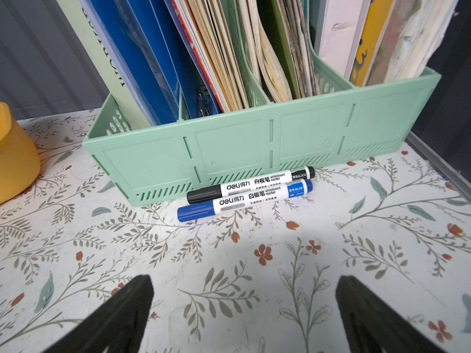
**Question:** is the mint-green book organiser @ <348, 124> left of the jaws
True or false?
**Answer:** false

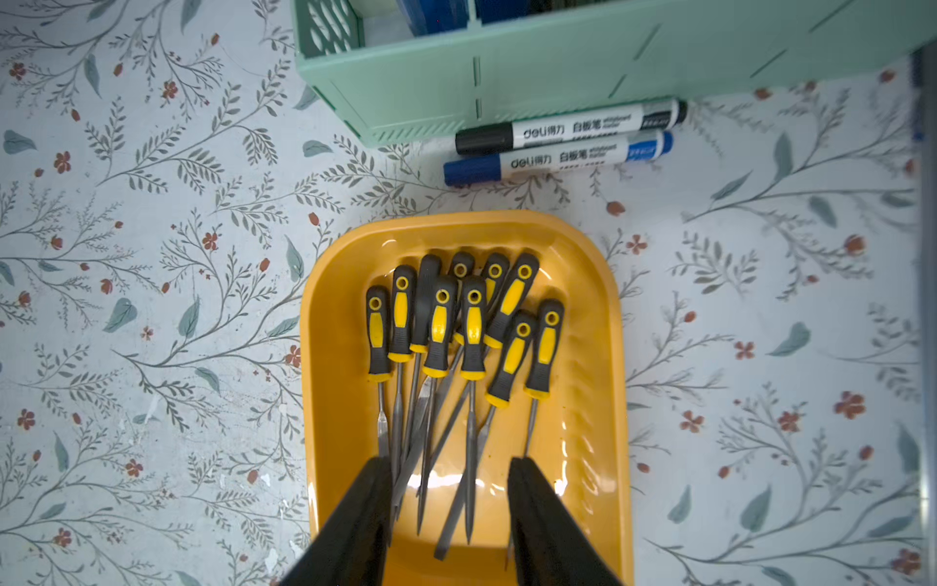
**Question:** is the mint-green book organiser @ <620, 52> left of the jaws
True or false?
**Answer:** false

